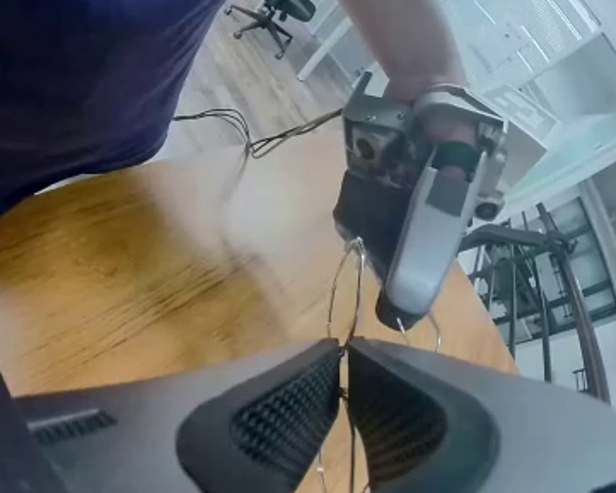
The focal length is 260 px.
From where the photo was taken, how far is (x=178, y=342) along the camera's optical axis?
20.6cm

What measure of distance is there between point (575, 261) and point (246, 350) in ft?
22.678

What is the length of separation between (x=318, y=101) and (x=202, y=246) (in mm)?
2100

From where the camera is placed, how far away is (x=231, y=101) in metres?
1.422

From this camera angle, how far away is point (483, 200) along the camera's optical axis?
0.166 m

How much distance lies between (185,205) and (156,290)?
8.8 cm

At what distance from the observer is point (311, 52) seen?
7.524ft

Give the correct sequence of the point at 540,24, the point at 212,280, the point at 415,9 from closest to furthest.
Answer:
1. the point at 415,9
2. the point at 212,280
3. the point at 540,24

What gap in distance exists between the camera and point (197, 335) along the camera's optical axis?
0.710 ft

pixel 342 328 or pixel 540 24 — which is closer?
pixel 342 328

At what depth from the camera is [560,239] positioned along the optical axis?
3.917 feet

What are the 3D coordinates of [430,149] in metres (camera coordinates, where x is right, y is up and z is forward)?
(0.083, 0.066, 0.155)

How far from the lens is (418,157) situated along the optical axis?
165 mm

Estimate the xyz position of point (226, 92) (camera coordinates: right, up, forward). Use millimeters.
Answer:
(-534, 937, 1424)

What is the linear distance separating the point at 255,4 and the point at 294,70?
114.6cm

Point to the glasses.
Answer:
[330, 294]

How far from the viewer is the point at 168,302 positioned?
21.2 cm

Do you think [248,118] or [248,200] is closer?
[248,200]
